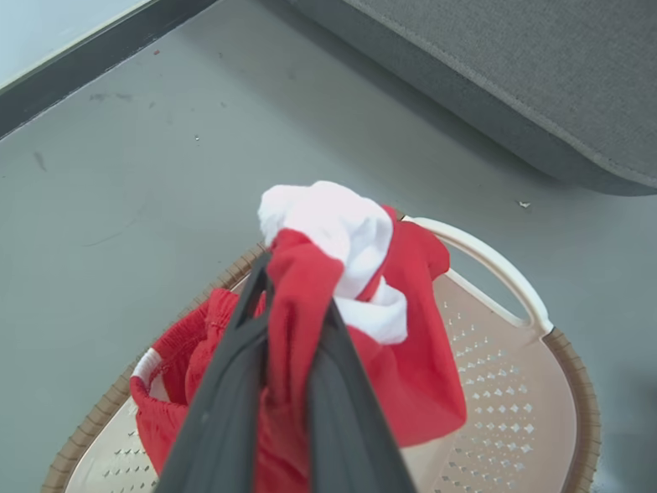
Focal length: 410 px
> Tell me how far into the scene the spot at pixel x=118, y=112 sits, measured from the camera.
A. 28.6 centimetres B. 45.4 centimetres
B. 45.4 centimetres
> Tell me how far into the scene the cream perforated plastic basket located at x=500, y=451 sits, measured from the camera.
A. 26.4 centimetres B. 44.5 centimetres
A. 26.4 centimetres
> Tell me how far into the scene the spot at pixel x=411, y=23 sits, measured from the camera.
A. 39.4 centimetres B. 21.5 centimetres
A. 39.4 centimetres
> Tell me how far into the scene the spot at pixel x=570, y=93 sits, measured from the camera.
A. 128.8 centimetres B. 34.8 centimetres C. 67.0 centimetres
B. 34.8 centimetres
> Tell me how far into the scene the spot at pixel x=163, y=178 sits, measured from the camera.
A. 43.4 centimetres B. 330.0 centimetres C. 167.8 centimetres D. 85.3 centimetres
A. 43.4 centimetres
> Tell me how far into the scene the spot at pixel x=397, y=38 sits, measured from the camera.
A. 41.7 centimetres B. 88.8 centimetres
A. 41.7 centimetres
